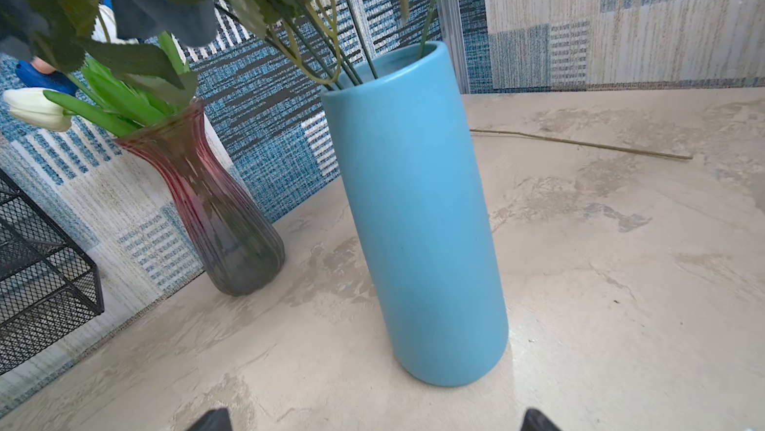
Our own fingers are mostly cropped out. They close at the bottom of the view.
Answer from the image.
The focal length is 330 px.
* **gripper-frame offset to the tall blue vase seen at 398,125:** Right by 0.01 m / up by 0.06 m / forward by 0.10 m
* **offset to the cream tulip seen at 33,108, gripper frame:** Left by 0.29 m / up by 0.05 m / forward by 0.24 m
